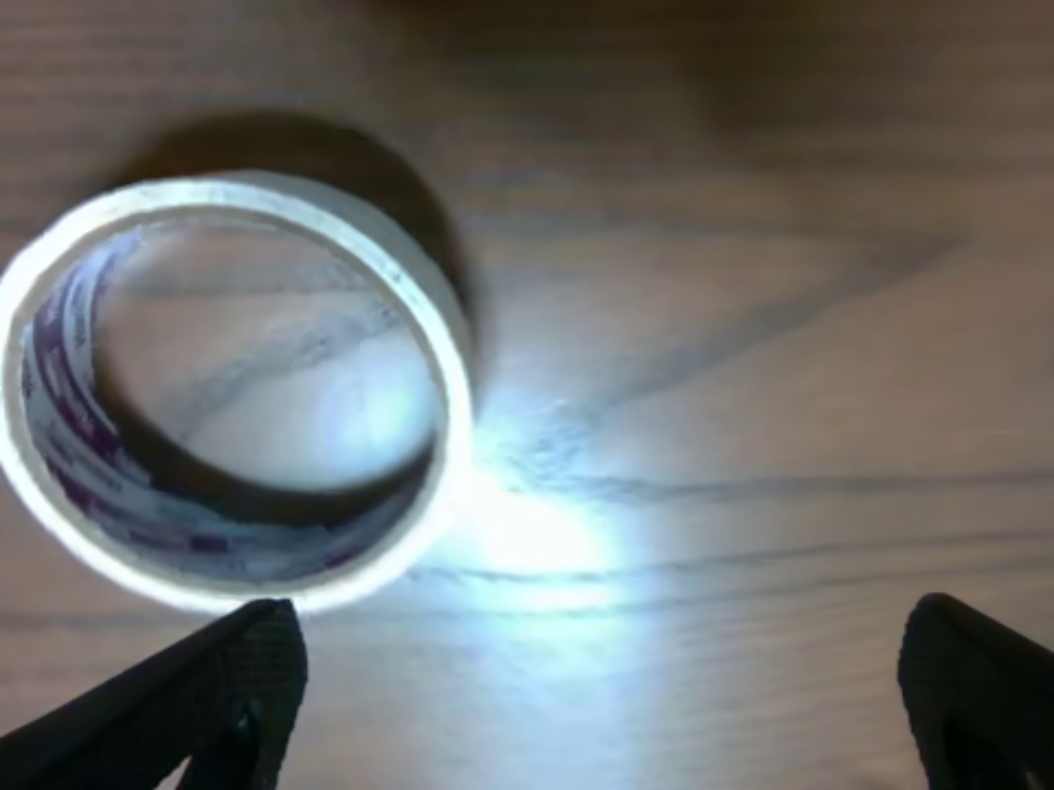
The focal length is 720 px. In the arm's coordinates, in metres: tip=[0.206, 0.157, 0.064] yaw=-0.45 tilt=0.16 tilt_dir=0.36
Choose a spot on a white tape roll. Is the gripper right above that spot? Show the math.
White tape roll: pixel (167, 527)
Where the gripper would land: (565, 433)
Gap right in the picture: about -0.090 m
Gap up in the picture: about -0.017 m
Picture right, in the arm's axes = (cos(yaw), sin(yaw)) = (cos(-0.45), sin(-0.45)) = (0.900, -0.435)
Picture up, in the arm's axes = (-sin(yaw), cos(yaw)) = (0.435, 0.900)
Move = gap right * picture right + gap up * picture up = -0.090 * (0.900, -0.435) + (-0.017) * (0.435, 0.900) = (-0.088, 0.024) m
New position = tip + move = (0.206, 0.157) + (-0.088, 0.024) = (0.118, 0.181) m
Distance to move = sqrt((-0.088)^2 + 0.024^2) = 0.091 m
Lined up (within 0.02 m)? 0.091 >= 0.02, so no
